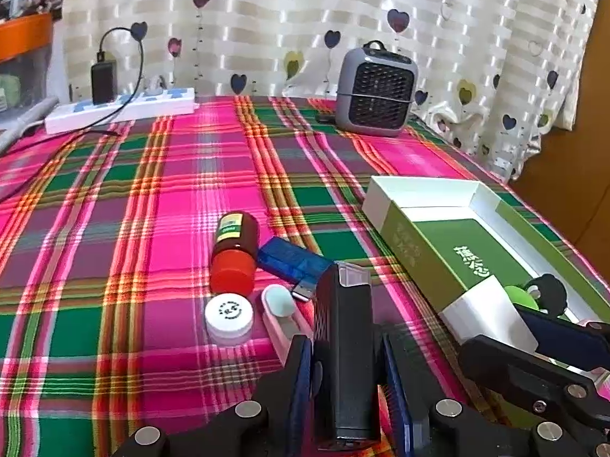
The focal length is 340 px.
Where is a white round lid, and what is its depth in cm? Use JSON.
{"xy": [229, 318], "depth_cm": 17.1}
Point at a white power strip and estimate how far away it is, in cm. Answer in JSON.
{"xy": [152, 106], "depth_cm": 40.4}
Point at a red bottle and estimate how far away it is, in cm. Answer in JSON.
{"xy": [234, 253], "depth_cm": 19.5}
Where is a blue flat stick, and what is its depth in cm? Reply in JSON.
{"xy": [293, 263], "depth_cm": 21.9}
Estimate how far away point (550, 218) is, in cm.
98.1
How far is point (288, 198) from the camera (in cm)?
30.7
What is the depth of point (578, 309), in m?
0.251
